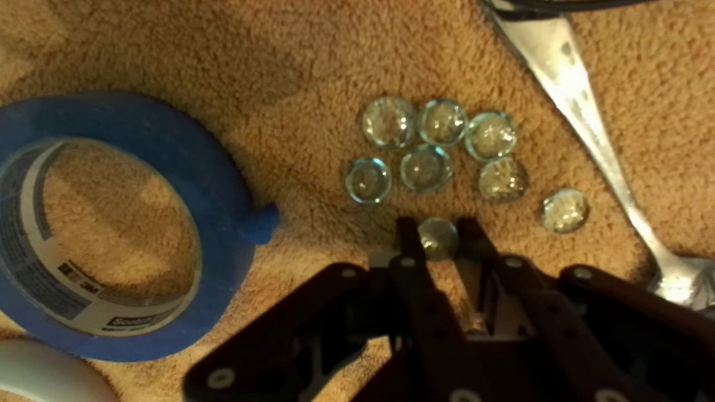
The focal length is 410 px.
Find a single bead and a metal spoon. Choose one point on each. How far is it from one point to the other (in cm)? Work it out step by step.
Single bead: at (564, 211), depth ≈ 16.3 cm
Metal spoon: at (586, 120), depth ≈ 15.0 cm
Difference across the image ≈ 3.4 cm
Depth difference = 16.3 - 15.0 = 1.3 cm
Straight-line distance = sqrt(difference across the image^2 + depth difference^2) = sqrt(3.4^2 + 1.3^2) = 3.6 cm
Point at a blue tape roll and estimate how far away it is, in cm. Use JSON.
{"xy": [220, 178], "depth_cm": 14.8}
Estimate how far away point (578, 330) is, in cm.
9.0
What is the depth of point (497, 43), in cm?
14.3
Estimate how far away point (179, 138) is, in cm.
14.0
